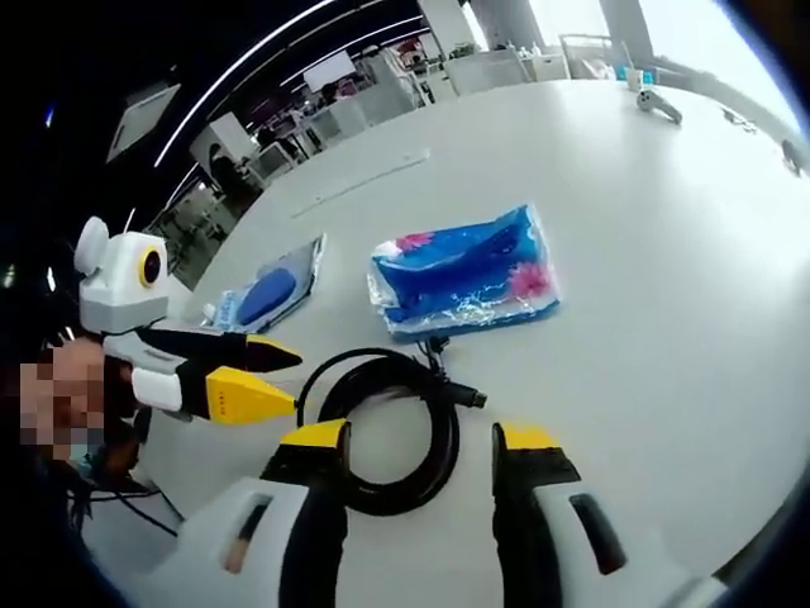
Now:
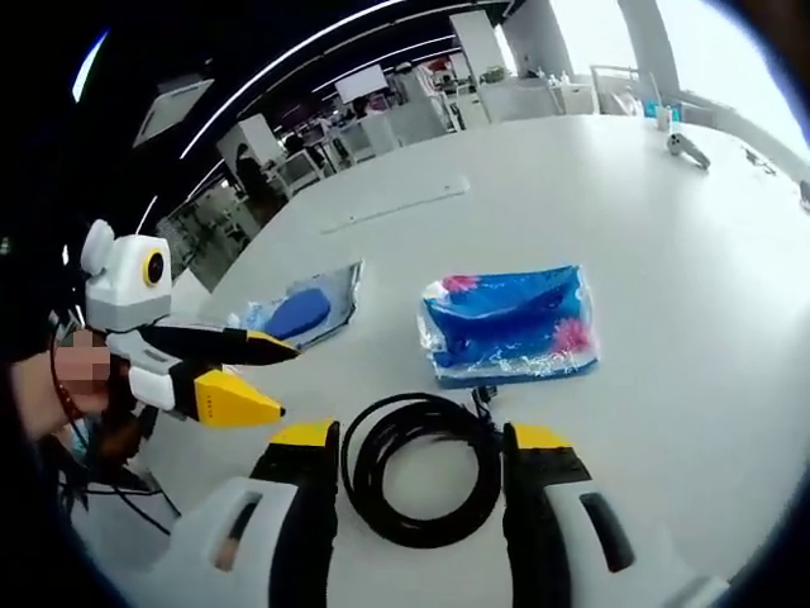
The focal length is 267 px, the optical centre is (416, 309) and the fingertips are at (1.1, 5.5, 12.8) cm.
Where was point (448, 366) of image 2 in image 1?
[401, 321]
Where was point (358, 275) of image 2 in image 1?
[320, 248]
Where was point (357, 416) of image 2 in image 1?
[311, 375]
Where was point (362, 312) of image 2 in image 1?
[323, 282]
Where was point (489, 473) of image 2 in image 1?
[441, 425]
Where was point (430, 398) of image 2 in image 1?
[382, 353]
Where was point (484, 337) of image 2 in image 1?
[435, 289]
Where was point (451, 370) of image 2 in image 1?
[404, 325]
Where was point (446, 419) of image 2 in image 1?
[399, 376]
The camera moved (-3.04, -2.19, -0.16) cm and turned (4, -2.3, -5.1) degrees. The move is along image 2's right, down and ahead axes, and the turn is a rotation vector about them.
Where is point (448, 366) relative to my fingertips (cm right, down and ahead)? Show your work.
In image 1: (401, 321)
Lens distortion: small
Without the rotation = (401, 321) rotated by (-4, 2.3, 5.1) degrees = (410, 339)
Disparity in x = 410 - 448 = -38 px
Pixels from centre = 410 - 416 = -6 px
Depth = (focal length × move right - pixels from centre × move ahead) / disparity = (267 × (-3.04) - (-6) × (-0.16)) / (-38) = (-811.68 - 0.96) / (-38) = -812.64 / (-38) = 21.4 cm
Right of the camera = (x - centre x) × depth / focal length = (448 - 416) × 21.4 / 267 = 2.6 cm
Down from the camera = (y - centre y) × depth / focal length = (366 - 309) × 21.4 / 267 = 4.6 cm
Offset = (right, down, depth) - fingertips = (2.6, 4.6, 21.4) - (1.1, 5.5, 12.8) = (1.5, -0.9, 8.6) cm
Between the fingers? no
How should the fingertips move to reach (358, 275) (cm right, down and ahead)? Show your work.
In image 1: (320, 248)
Lens distortion: too large to triangulate
Estimated depth ≈ 32.1 cm
Right of the camera = (x - centre x) × depth / focal length = (358 - 416) × 32.1 / 267 = -7.0 cm
Down from the camera = (y - centre y) × depth / focal length = (275 - 309) × 32.1 / 267 = -4.1 cm
Offset = (right, down, depth) - fingertips = (-7.0, -4.1, 32.1) - (1.1, 5.5, 12.8) = (-8.1, -9.6, 19.3) cm
Between the fingers? no
